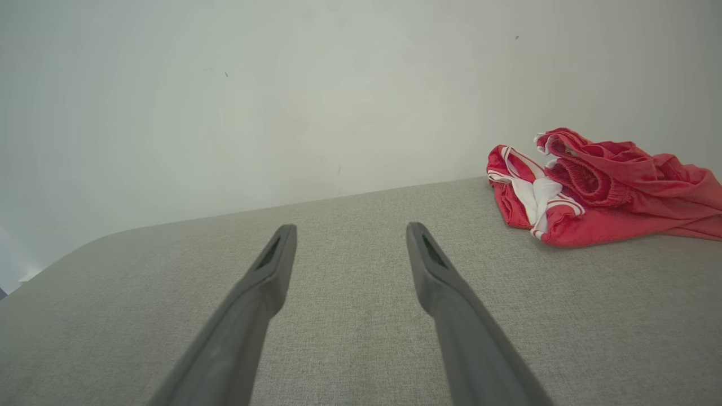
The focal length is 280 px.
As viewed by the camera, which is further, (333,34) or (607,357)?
(333,34)

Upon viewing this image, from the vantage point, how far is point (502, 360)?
0.06 m

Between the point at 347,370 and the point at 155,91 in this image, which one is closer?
the point at 347,370

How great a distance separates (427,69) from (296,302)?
499 millimetres

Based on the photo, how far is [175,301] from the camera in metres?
0.30

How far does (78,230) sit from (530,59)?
124.6 centimetres

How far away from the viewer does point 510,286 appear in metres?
0.24

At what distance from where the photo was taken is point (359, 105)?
0.57m

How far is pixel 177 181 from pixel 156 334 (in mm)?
541

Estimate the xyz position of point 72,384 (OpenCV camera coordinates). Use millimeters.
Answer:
(-265, 150, 239)

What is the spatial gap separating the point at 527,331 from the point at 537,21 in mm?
557

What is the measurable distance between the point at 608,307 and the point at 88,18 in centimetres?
96.2

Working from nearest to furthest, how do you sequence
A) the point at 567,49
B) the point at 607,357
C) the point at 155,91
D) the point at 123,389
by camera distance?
the point at 607,357
the point at 123,389
the point at 567,49
the point at 155,91

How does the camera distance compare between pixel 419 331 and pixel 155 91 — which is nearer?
pixel 419 331

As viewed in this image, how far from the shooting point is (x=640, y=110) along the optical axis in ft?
1.72

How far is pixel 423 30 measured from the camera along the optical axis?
19.81 inches

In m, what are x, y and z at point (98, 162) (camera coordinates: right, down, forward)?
(-0.668, -0.155, 0.688)

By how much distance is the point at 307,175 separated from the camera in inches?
25.71

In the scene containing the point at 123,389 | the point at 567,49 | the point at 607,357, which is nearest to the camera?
the point at 607,357

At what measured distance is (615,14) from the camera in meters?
0.46

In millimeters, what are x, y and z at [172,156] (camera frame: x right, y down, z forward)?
(-451, -161, 662)

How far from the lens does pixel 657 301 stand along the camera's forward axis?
0.21 metres

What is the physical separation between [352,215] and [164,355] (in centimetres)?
26.6
